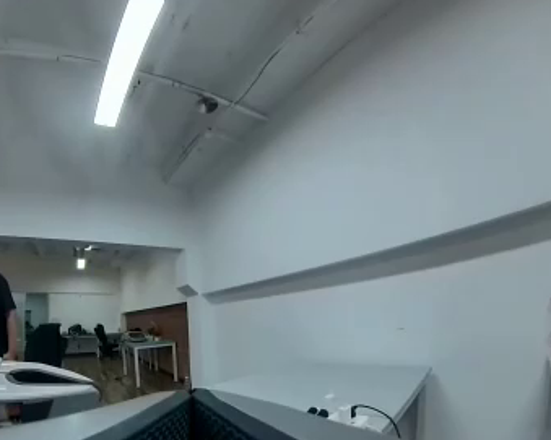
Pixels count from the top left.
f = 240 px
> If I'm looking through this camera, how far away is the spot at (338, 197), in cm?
191.0 cm.
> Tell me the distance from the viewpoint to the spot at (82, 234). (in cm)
230.5 cm.
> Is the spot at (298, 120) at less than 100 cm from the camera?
No.
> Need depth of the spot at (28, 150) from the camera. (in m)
2.138 m.
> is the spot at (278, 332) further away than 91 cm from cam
Yes.
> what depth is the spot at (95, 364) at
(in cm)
395.7 cm.
